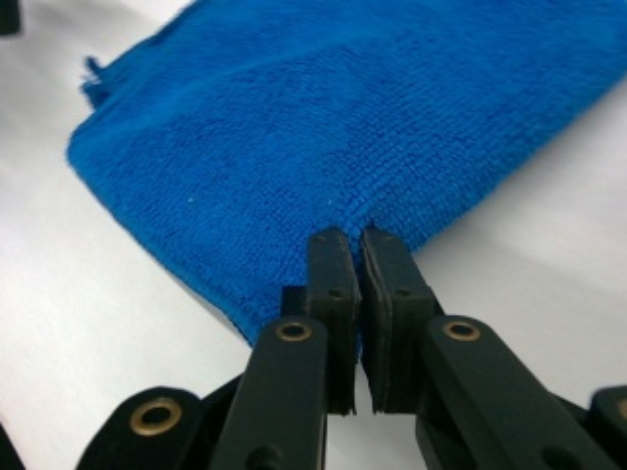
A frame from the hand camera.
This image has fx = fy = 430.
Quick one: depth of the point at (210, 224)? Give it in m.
0.127m.
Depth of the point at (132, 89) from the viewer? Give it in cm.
17.3cm.
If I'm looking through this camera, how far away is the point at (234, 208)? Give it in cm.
12.7cm.
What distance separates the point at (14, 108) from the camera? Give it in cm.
21.9cm.
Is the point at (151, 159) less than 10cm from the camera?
Nope.
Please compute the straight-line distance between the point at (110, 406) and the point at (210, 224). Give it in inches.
2.9in.
